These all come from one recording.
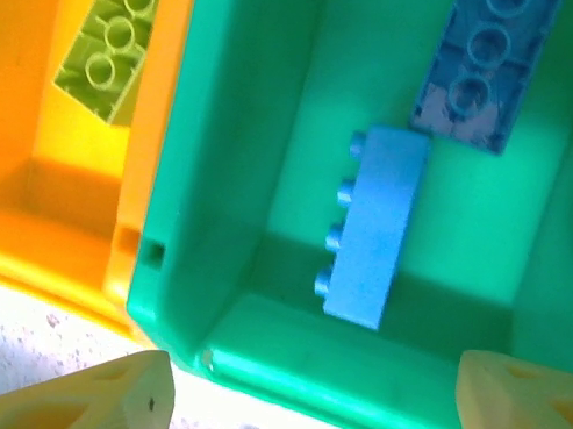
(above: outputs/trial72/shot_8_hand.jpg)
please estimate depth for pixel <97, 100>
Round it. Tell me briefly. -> The distance between the lens and pixel <97, 100> is 7in.
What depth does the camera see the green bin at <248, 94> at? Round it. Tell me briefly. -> Looking through the camera, the green bin at <248, 94> is about 5in away.
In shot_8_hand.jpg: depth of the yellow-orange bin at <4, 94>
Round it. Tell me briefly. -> The yellow-orange bin at <4, 94> lies at roughly 8in from the camera.
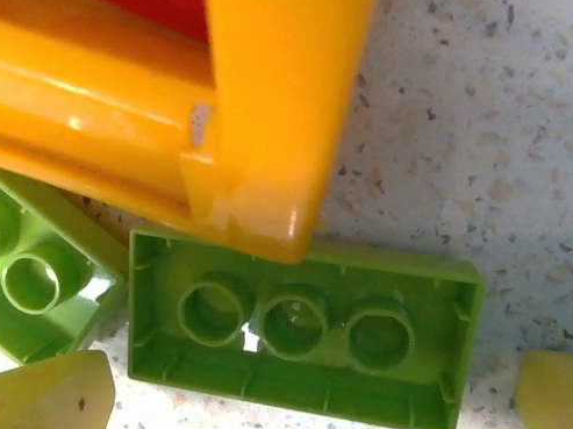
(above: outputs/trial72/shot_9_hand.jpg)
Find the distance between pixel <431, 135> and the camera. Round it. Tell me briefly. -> The distance from the camera to pixel <431, 135> is 3in.
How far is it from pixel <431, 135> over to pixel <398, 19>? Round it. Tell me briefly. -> In the real scene, pixel <431, 135> and pixel <398, 19> are separated by 1in, point to point.
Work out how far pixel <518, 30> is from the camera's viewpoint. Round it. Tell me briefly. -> In this image, the depth of pixel <518, 30> is roughly 3in.
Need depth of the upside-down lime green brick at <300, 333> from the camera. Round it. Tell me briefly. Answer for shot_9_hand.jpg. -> From the lens, the upside-down lime green brick at <300, 333> is about 4in away.
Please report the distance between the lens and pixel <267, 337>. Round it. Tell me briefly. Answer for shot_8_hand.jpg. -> In camera coordinates, pixel <267, 337> has a depth of 6in.
